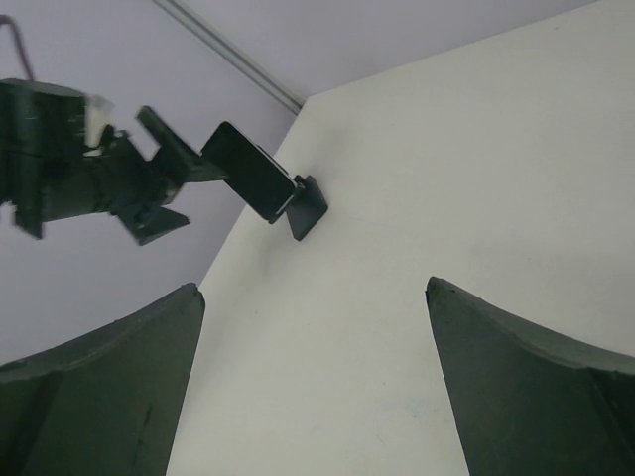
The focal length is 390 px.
Ranking pixel x=97, y=19 and pixel x=574, y=336 by distance from the camera, which comes out farther? pixel x=97, y=19
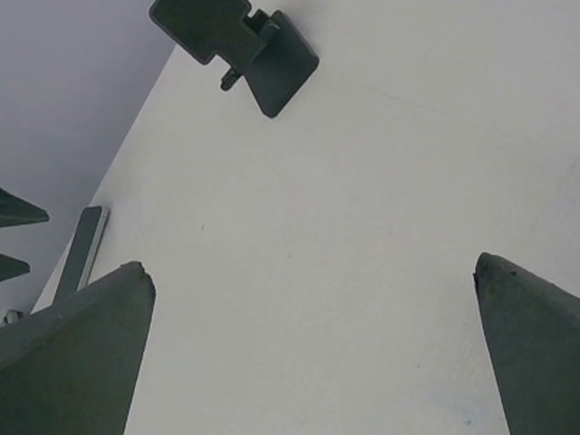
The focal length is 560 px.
Ranking pixel x=102, y=354 and pixel x=194, y=139 by distance from the camera, which comes out farther? pixel x=194, y=139
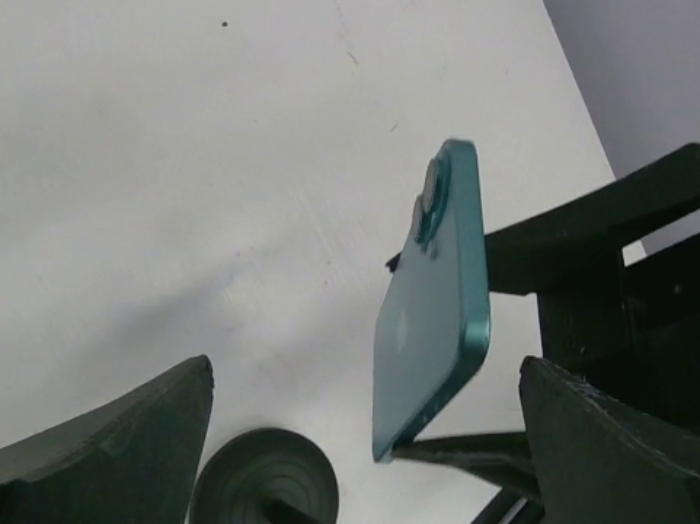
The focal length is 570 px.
Ranking pixel x=483, y=437 and pixel x=345, y=118 by distance from the camera, which comes out farther? pixel x=345, y=118
